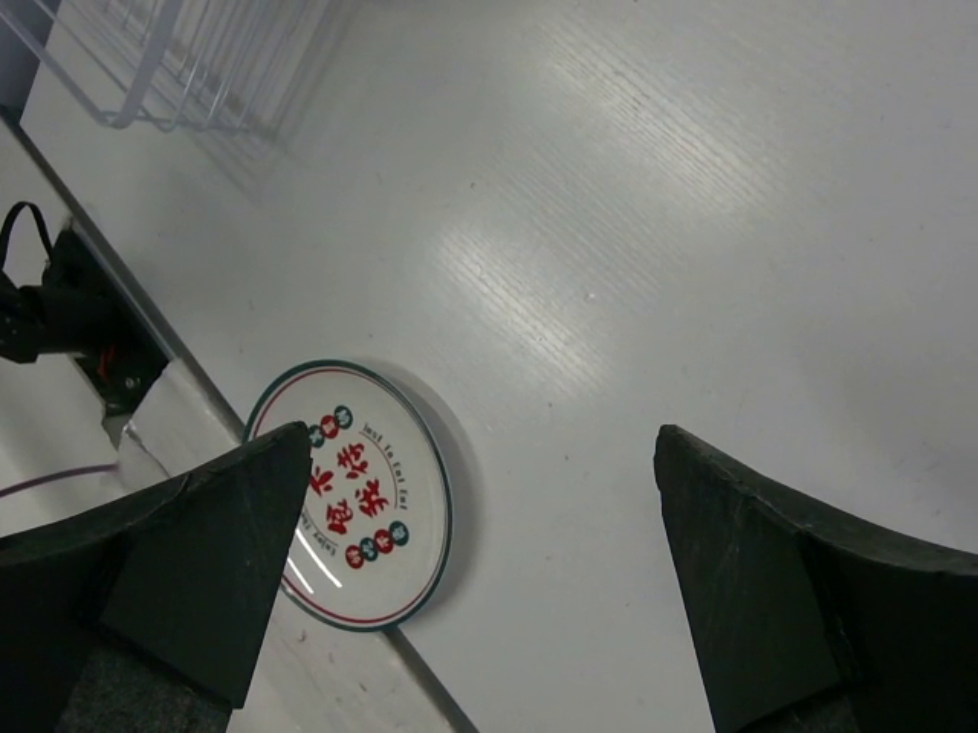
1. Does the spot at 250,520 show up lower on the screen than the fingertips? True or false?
True.
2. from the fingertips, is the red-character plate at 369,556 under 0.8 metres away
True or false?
True.
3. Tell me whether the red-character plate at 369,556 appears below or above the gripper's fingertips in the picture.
Below.
